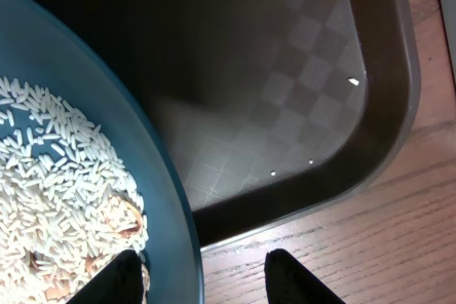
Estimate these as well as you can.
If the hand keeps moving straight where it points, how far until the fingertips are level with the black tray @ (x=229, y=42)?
Approx. 7 cm
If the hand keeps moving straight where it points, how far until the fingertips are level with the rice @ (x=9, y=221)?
Approx. 4 cm
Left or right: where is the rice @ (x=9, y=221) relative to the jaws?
Left
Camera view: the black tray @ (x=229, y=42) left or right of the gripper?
Right
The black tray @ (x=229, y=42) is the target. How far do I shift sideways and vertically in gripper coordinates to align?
Right by 1 cm; up by 5 cm
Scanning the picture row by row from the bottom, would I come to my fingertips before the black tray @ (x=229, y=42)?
Yes
